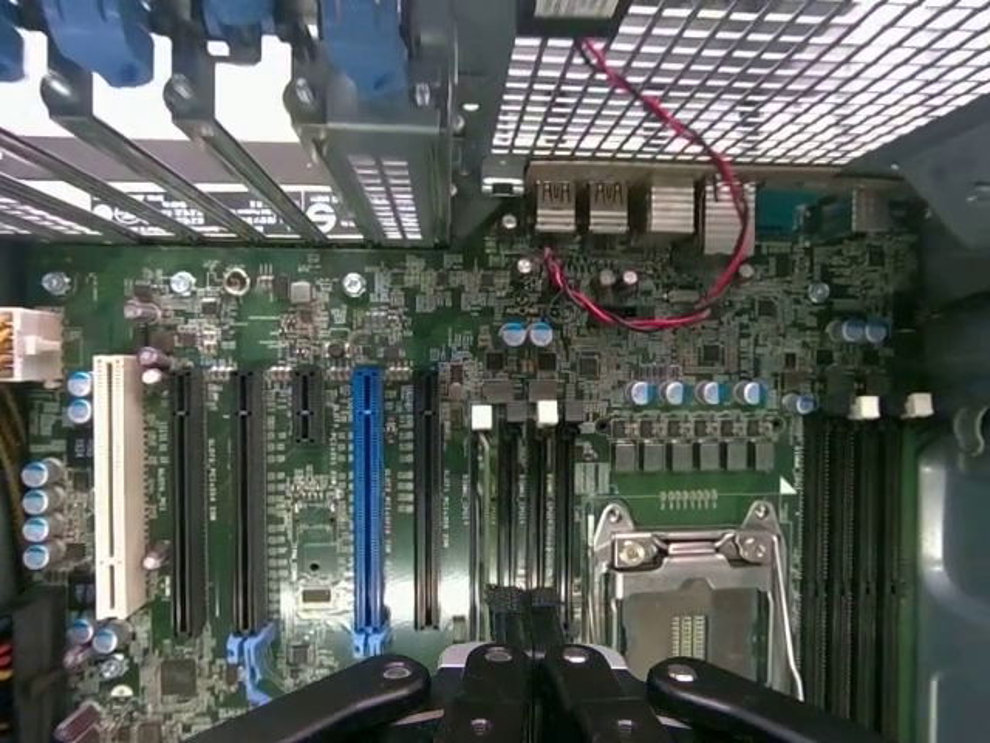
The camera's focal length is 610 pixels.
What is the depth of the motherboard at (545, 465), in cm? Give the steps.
True span ≈ 30.5 cm
Edge pixels: (36, 476), (900, 459)
Apparent span = √((900 - 36)² + (476 - 459)²) = 864 px
Depth = focal length · true span / apparent span = 610 · 30.5 / 864 = 21.5 cm
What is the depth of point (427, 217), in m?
0.174
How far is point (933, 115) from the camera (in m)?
0.150
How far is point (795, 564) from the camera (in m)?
0.228
